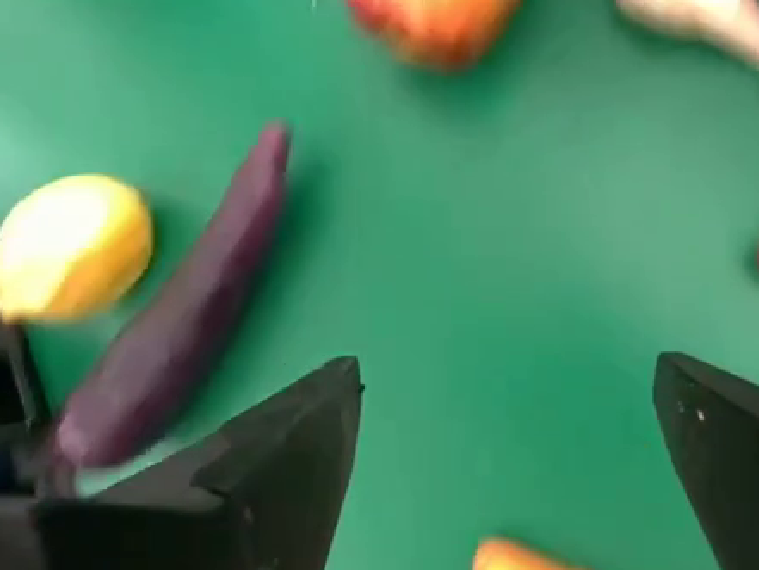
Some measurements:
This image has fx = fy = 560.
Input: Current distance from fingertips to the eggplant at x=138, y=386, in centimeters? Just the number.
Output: 19
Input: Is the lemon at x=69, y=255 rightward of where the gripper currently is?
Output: No
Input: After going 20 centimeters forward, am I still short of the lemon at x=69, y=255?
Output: No
